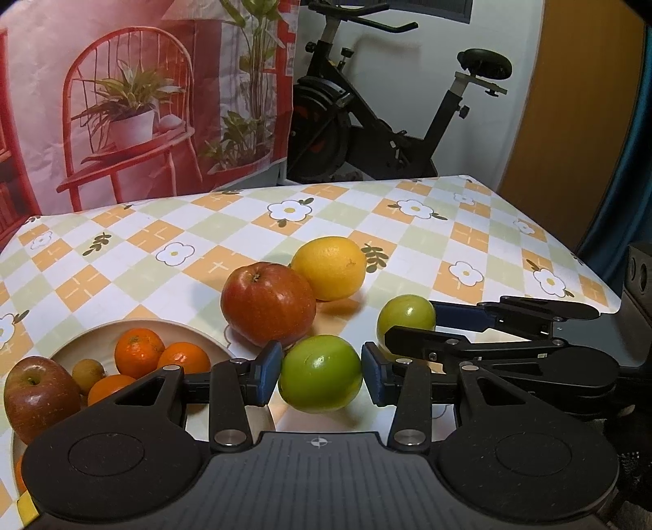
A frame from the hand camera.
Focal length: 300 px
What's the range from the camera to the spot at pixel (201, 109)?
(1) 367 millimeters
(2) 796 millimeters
(2) 796 millimeters
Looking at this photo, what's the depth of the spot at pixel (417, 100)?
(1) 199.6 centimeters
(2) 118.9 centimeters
(2) 118.9 centimeters
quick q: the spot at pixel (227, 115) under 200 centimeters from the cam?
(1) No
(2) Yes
(2) Yes
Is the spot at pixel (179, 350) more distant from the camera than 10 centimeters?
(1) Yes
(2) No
(1) Yes
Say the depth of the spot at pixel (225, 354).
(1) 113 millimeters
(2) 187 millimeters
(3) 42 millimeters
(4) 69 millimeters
(2) 187 millimeters
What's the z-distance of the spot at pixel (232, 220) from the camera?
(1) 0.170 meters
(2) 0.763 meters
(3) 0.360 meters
(3) 0.360 meters
